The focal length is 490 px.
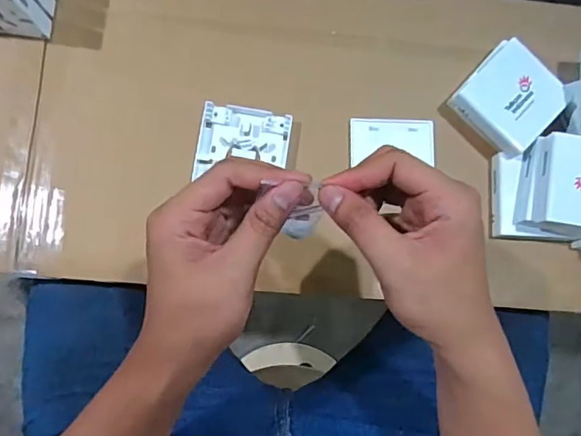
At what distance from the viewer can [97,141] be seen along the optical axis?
513mm

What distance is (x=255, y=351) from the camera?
119.6 centimetres

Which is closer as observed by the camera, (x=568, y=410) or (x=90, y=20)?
(x=90, y=20)

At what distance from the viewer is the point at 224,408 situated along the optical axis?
1.410ft

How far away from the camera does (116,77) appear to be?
20.21 inches

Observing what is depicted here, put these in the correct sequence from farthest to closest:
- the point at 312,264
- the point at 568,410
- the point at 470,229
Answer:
the point at 568,410 > the point at 312,264 > the point at 470,229

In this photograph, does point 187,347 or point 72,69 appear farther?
point 72,69

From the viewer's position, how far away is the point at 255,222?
28.4 centimetres

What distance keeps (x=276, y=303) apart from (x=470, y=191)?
3.089 ft

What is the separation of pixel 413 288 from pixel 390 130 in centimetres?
26.7

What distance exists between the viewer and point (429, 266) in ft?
0.85

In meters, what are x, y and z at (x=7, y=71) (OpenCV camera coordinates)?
(-0.272, -0.141, 0.510)

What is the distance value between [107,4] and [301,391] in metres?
0.43

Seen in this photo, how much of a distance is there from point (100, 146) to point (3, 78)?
0.11 meters

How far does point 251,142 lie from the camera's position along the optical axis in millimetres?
492

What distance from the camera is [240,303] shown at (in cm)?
28.8

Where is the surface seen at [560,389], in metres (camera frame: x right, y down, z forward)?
(0.739, 0.471, 1.255)

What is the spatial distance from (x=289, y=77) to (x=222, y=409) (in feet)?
1.08

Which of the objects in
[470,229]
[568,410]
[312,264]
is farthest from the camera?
[568,410]

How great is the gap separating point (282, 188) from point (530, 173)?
0.29 metres

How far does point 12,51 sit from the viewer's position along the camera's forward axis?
51.0 centimetres

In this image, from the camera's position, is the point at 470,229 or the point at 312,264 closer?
the point at 470,229

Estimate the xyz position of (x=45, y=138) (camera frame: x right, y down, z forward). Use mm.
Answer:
(-236, -76, 503)
